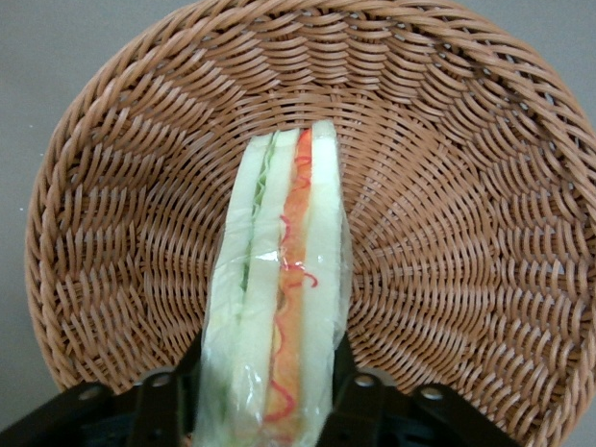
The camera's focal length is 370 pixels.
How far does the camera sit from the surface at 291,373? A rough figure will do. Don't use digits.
twelve centimetres
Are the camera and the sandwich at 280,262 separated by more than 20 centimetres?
nope
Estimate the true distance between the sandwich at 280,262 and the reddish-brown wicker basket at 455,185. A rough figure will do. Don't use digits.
twelve centimetres
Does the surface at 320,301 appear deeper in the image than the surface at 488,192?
nope
